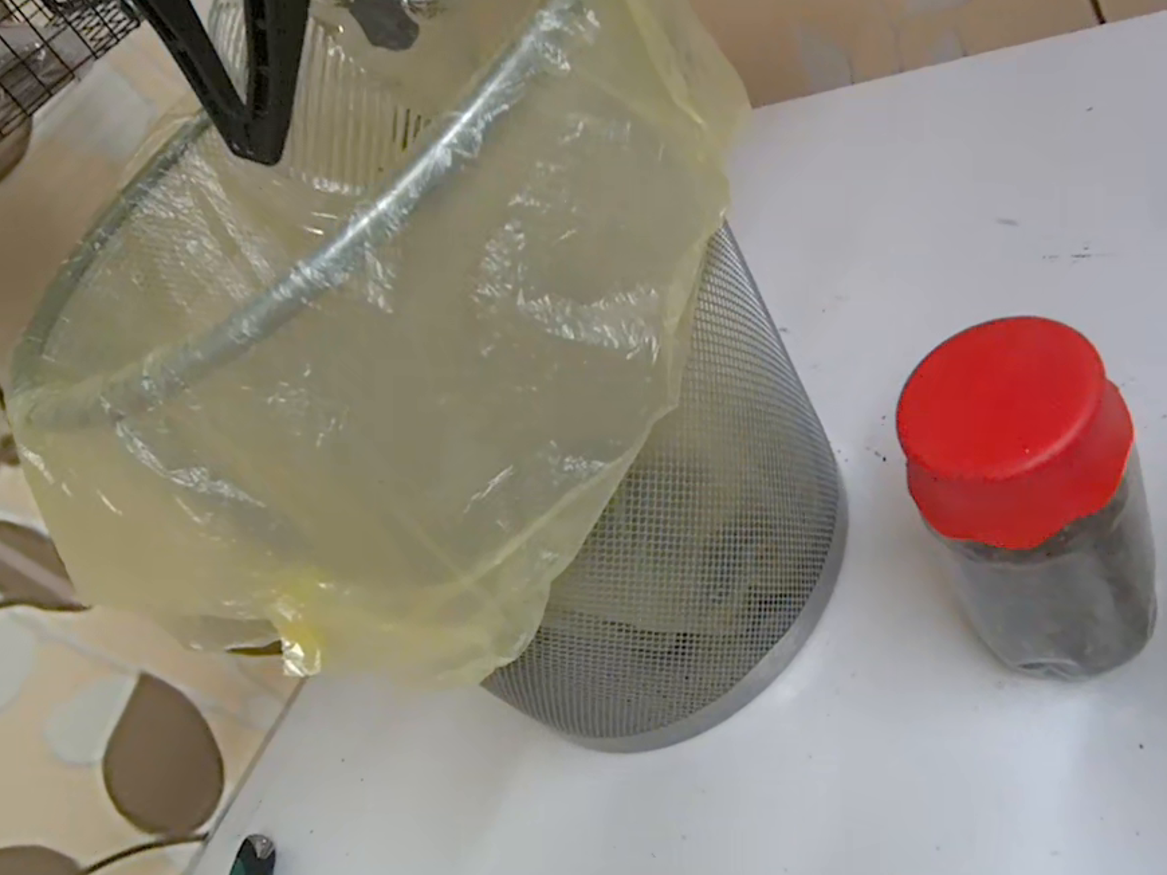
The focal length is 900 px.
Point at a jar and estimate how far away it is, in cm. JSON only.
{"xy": [1017, 438], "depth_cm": 27.1}
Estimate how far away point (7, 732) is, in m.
0.506
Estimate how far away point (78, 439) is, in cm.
25.4
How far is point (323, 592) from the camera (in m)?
0.282
